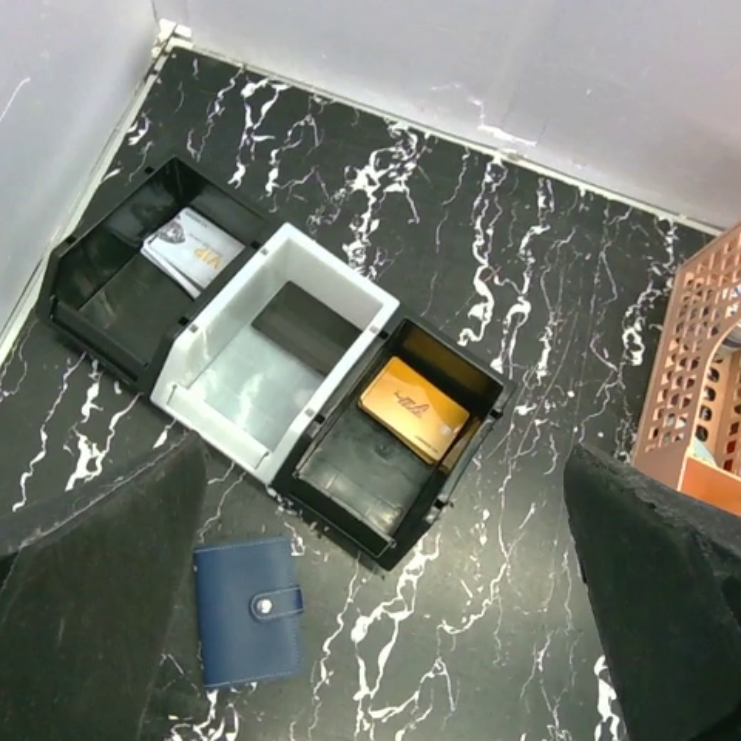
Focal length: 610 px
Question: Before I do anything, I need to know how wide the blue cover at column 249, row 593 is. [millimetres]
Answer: 81 mm

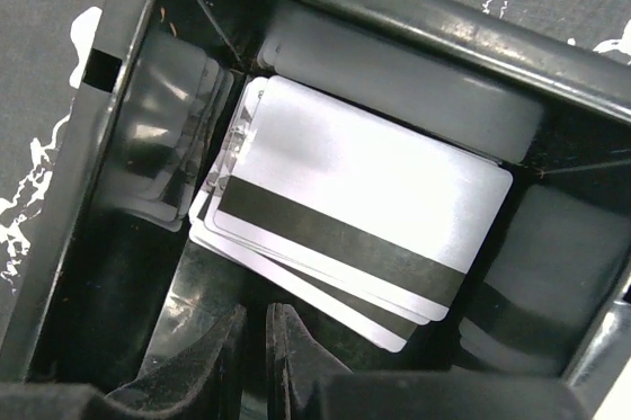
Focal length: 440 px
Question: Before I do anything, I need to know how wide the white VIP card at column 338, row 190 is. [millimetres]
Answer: 53 mm

